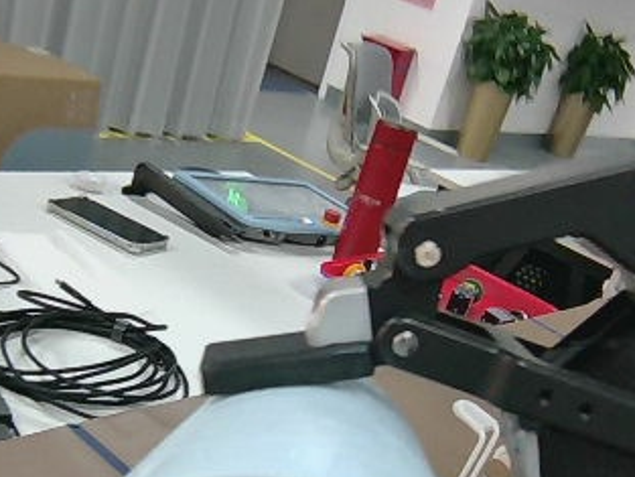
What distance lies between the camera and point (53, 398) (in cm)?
82.8

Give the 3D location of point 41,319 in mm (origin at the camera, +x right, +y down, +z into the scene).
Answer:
(-283, 83, 951)

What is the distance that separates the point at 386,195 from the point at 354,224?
62 mm

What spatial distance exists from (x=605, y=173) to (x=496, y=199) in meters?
0.023

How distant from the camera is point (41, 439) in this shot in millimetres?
650

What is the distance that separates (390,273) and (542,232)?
0.110 feet

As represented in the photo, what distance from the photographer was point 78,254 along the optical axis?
1.160 m

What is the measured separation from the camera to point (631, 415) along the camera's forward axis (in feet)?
0.677

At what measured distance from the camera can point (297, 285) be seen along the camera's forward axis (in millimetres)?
1291

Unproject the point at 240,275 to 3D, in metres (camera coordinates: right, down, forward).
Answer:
(-0.104, 0.049, 1.269)

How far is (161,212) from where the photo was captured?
1405 mm

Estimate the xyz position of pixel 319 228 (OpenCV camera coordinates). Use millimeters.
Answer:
(3, -15, 1454)

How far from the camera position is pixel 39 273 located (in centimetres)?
108.1

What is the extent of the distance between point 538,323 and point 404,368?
3.394ft

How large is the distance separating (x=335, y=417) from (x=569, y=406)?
0.186 ft

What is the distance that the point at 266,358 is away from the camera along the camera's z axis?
0.678 ft

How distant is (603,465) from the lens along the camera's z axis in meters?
0.212

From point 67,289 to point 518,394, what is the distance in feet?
2.990
